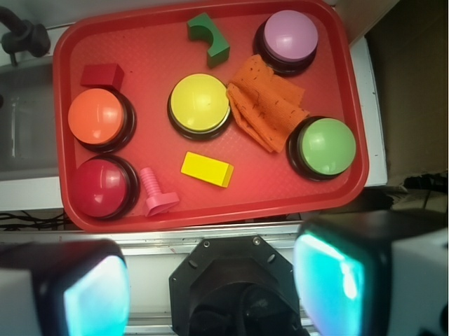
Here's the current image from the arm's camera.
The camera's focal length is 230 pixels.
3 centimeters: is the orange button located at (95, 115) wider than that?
Yes
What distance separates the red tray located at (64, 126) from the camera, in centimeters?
Around 29.5 centimeters
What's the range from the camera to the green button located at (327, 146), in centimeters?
Around 27.9 centimeters
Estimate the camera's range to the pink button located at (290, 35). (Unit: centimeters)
Around 28.0 centimeters
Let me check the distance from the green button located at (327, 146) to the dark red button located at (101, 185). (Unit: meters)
Around 0.278 meters
